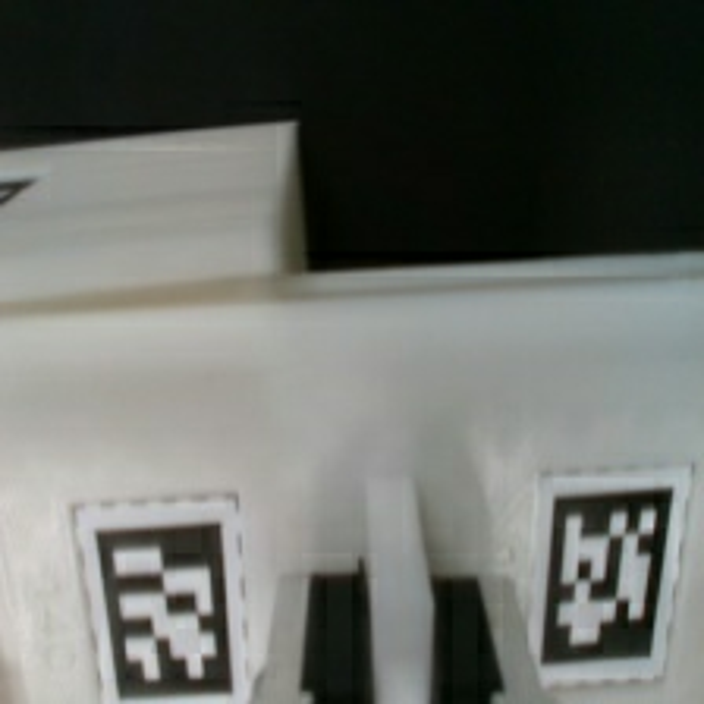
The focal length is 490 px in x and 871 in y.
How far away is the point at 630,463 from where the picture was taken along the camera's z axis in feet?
0.253

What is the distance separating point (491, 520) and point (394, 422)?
0.73 inches

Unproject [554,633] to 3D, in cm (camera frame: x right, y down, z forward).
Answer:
(3.3, 2.7, 8.3)

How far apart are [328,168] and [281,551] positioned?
2.46 inches

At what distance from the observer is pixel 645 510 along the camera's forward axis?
7.9 centimetres

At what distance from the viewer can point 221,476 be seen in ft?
0.246

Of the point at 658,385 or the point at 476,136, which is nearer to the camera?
the point at 658,385

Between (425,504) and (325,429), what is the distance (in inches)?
0.68

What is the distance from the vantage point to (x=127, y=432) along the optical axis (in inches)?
2.85

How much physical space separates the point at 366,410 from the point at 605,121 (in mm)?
87

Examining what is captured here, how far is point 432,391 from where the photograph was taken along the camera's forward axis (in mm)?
73

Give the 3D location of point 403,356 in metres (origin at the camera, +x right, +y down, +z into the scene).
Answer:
(0.007, 0.001, 0.072)

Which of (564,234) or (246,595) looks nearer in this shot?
(246,595)

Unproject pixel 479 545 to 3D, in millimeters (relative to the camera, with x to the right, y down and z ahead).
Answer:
(20, 18, 79)

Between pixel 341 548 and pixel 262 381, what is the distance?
20mm

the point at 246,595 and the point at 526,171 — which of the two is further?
the point at 526,171

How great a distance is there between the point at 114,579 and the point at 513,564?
63mm

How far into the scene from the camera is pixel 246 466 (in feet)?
0.245

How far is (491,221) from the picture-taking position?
0.420ft

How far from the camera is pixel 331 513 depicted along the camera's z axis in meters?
0.077

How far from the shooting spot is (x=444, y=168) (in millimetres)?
125
